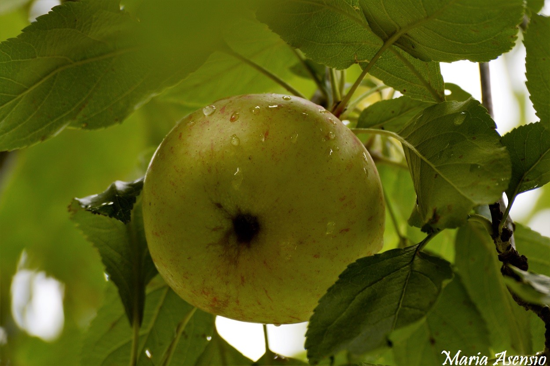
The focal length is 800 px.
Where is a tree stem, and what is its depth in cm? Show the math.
Position in the image: (264, 72)
Edges: (223, 47), (306, 98)
Span in pixels = sqrt((306 - 223)^2 + (98 - 47)^2) = 97 px
True span: about 3.5 cm
Depth = focal length * true span / span in pixels = 800 * 3.5 / 97 = 28.9 cm
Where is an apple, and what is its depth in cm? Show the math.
Position in the image: (260, 206)
Edges: (148, 242), (375, 170)
Span in pixels = sqrt((375 - 148)^2 + (242 - 170)^2) = 238 px
True span: about 6.9 cm
Depth = focal length * true span / span in pixels = 800 * 6.9 / 238 = 23.2 cm
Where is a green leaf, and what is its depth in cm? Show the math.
Position in the image: (374, 300)
Edges: (305, 345), (440, 258)
Span in pixels = sqrt((440 - 305)^2 + (345 - 258)^2) = 161 px
True span: about 4.5 cm
Depth = focal length * true span / span in pixels = 800 * 4.5 / 161 = 22.4 cm
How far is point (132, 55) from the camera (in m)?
0.271
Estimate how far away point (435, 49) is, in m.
0.237
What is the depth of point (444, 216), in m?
0.210
